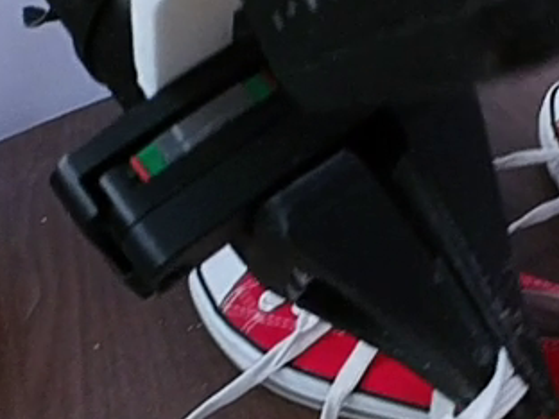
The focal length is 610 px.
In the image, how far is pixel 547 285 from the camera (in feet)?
0.736

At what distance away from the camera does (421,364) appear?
0.130 m

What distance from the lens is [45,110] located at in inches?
26.64

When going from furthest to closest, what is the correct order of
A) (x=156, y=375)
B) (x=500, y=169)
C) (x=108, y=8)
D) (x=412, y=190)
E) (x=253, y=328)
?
(x=500, y=169), (x=156, y=375), (x=253, y=328), (x=108, y=8), (x=412, y=190)

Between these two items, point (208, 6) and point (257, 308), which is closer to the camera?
point (208, 6)

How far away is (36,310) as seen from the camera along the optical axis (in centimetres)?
38.1

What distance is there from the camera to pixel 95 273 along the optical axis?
0.399 metres

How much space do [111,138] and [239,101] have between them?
0.023m

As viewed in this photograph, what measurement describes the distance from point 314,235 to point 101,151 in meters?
0.040

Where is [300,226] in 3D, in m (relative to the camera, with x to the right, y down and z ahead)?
(0.003, 0.003, 0.103)

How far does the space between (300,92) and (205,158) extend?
0.038 m

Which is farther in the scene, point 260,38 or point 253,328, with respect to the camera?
point 253,328

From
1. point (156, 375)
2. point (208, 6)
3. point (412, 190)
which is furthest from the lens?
point (156, 375)

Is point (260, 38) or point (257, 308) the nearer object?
point (260, 38)

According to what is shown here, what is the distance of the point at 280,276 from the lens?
144 millimetres

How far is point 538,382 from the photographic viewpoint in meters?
0.118

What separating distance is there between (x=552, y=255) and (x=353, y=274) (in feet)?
0.853

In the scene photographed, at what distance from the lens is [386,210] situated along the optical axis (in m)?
0.107

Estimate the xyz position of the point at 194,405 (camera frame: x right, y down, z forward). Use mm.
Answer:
(-44, 98, 295)

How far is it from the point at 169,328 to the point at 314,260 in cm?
25.5

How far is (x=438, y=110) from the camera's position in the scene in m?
0.110

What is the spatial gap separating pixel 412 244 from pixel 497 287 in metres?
0.021

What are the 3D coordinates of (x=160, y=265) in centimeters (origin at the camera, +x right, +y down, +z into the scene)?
(-2.0, 0.9, 9.9)
